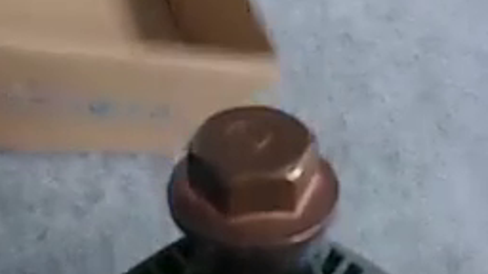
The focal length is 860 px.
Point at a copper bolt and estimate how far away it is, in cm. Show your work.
Location: (252, 187)
Opposite edges: (172, 177), (336, 177)
Size in pixels = 336 - 172 = 164 px
Physical size ~ 2.2 cm
Depth = focal length * physical size / size in pixels = 860 * 2.2 / 164 = 11.5 cm
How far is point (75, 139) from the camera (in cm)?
30.5
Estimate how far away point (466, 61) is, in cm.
47.7
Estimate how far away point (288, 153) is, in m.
0.11
